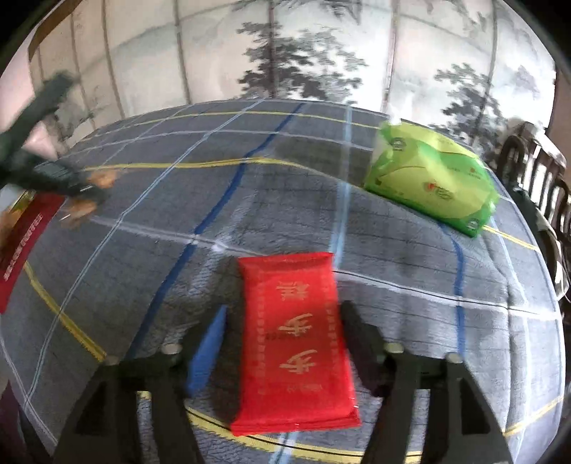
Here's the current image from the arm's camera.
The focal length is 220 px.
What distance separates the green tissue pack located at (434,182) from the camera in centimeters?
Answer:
14.9 cm
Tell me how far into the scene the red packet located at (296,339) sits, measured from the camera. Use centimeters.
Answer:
10.5 cm
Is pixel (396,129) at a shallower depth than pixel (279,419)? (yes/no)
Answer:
no
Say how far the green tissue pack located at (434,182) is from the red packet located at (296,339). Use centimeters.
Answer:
16.7 cm
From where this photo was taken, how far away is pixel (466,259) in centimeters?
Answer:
13.8 cm
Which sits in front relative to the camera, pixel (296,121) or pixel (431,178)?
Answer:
pixel (431,178)
